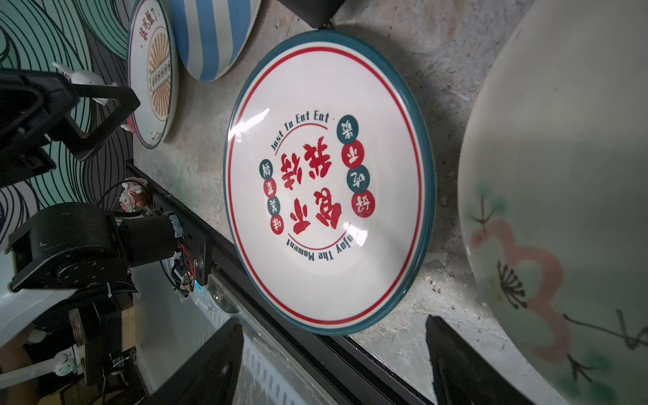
Checking alignment with the blue-striped plate at (212, 26): does the arm go left or right? left
The gripper should point straight at the cream plate at (329, 172). How far must it move in each in-plane direction? (Unit: centimetres) No need to be exact. Just the number. Use signs: + is right and down. (+0, -3)
How far is the blue-striped plate at (212, 26) in front of your fingers, counting only the gripper's forward direction? (Unit: centimetres) No need to be exact. Just the number. 25
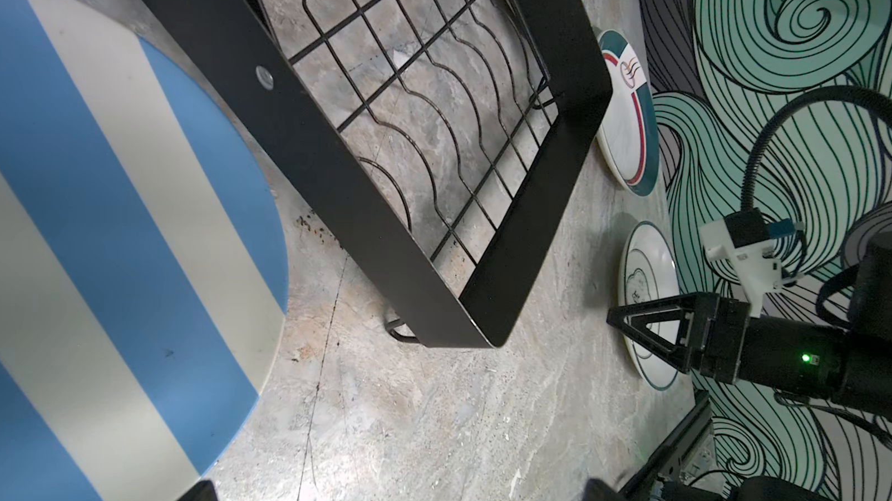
Checking alignment with the blue-striped plate at (82, 261): does the arm go left or right? left
How far is the blue-striped plate at (82, 261) in front of your fingers, counting only the gripper's forward direction? (Unit: centimetres) No need to be exact. Just the number. 7
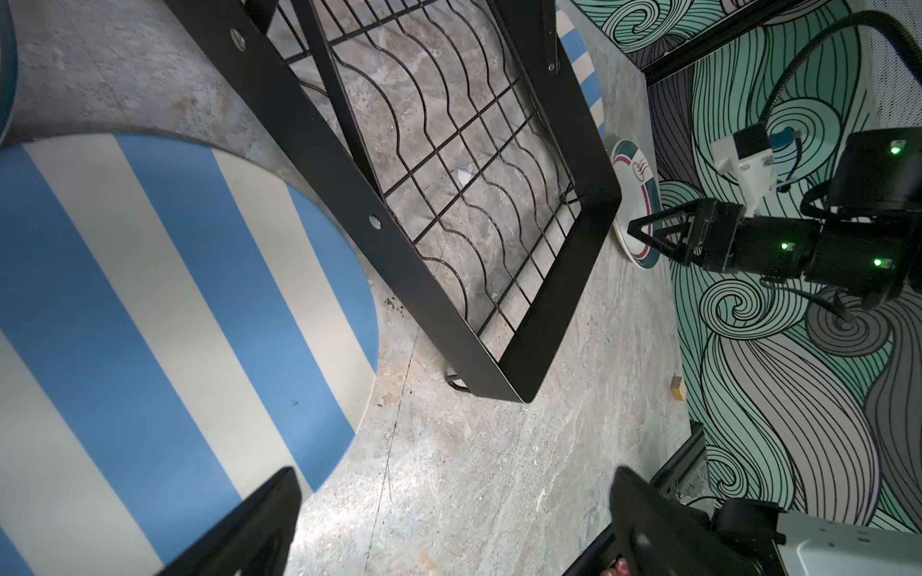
Checking alignment with the blue-striped plate at (190, 320): does the arm go left or right? left
How far is the blue-striped plate at (190, 320) in front of your fingers, counting only the gripper's forward direction? (Unit: centimetres) No need to be exact. Just the number. 8
